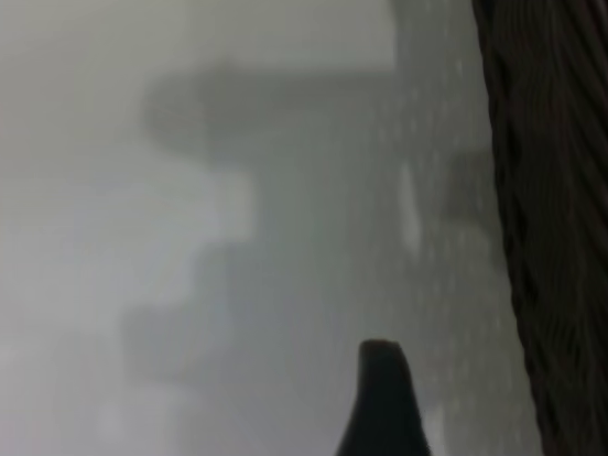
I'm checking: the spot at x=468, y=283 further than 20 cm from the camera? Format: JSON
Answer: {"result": true}
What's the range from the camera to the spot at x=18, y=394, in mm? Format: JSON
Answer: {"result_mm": 233}
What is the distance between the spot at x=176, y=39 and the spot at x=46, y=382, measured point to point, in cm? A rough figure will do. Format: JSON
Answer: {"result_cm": 13}
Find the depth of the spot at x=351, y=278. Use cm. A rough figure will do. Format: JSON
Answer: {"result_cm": 24}
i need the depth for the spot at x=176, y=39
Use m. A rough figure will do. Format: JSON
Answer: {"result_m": 0.23}
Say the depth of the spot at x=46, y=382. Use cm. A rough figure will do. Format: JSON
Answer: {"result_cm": 23}
